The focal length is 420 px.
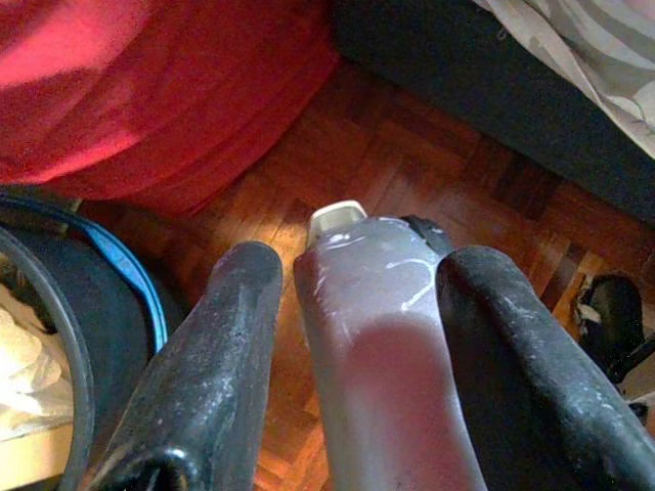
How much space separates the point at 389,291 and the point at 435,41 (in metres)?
0.330

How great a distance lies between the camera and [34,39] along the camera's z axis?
20.3cm

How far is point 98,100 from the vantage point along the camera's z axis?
26.7cm

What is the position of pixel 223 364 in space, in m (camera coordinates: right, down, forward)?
(-0.015, 0.018, 0.061)

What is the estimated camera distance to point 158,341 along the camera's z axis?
39.1cm

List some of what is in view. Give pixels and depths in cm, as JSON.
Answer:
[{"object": "translucent bottle", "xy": [380, 337], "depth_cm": 12.0}]

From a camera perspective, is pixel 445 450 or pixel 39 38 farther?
pixel 39 38

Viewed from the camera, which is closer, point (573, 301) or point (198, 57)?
point (198, 57)

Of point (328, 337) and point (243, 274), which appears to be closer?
point (243, 274)

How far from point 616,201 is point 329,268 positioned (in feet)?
1.645

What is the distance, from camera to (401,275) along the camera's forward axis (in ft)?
0.463

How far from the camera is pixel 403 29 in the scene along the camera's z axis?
1.280ft

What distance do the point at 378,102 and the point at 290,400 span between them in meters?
0.424

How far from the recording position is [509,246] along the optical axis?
0.560 metres

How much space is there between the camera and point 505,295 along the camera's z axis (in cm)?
7.5

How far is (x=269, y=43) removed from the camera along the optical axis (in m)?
0.388

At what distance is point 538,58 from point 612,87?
0.185ft

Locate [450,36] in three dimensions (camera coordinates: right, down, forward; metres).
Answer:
(0.109, -0.184, 0.358)
